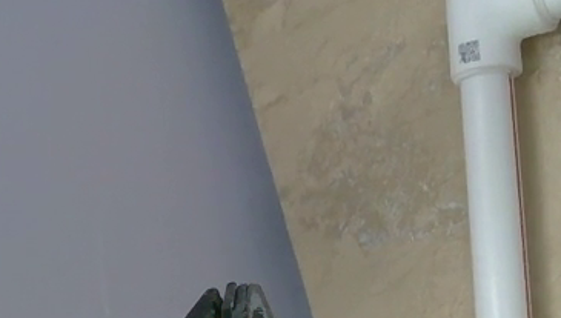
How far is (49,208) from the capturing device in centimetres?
35.8

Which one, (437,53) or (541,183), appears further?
(437,53)

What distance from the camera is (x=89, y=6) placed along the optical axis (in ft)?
1.489

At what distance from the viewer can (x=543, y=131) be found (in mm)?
322

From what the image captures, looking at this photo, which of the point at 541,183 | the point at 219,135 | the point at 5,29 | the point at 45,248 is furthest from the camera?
the point at 219,135

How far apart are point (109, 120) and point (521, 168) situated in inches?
9.64

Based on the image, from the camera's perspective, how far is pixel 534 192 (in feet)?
1.056

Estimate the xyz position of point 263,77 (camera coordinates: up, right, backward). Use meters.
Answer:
(0.057, -0.012, -0.468)

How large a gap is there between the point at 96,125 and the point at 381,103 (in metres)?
0.175

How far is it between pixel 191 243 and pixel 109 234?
2.24 inches

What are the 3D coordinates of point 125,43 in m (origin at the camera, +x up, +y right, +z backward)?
(0.079, -0.108, -0.460)

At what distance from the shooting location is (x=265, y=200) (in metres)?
0.472

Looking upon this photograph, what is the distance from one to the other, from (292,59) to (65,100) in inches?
5.93

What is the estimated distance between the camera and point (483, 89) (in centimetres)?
32.1

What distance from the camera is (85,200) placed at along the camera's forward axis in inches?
14.81

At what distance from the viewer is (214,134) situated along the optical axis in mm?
473

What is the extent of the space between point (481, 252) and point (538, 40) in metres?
0.106

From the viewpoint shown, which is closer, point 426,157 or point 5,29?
point 426,157

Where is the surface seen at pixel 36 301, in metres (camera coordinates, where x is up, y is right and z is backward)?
(-0.073, -0.124, -0.329)

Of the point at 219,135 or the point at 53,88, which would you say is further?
the point at 219,135

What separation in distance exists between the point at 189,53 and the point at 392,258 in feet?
0.744

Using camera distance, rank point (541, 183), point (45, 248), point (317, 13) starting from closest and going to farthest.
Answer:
point (541, 183) → point (45, 248) → point (317, 13)

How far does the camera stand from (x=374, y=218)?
387 mm
